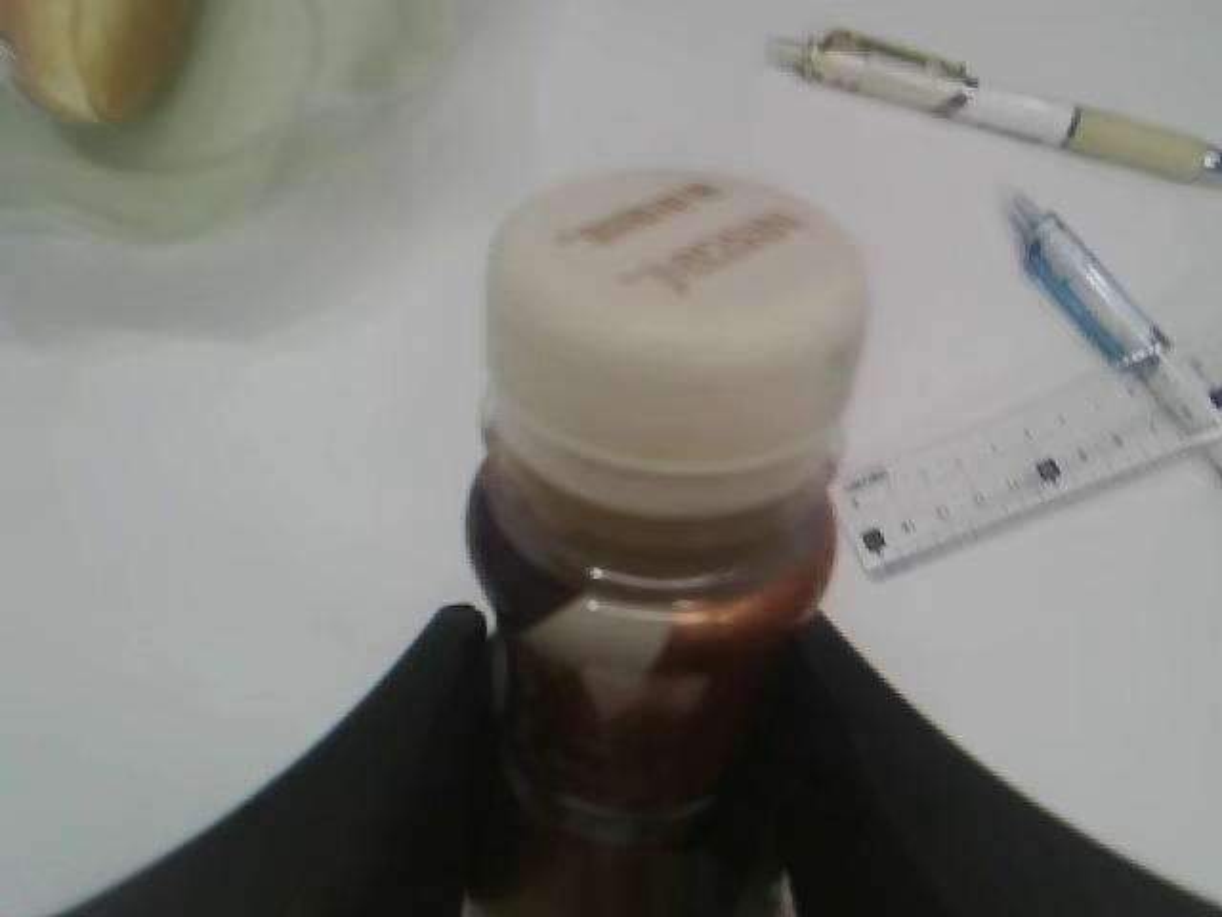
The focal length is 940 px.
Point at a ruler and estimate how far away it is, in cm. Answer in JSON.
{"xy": [1096, 430], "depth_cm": 25.5}
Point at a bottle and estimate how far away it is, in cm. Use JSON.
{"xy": [707, 554], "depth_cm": 7.6}
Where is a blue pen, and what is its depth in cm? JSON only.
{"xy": [1058, 258], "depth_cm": 27.0}
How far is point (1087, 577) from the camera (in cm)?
24.6
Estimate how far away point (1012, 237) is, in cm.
28.1
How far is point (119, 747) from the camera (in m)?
0.239
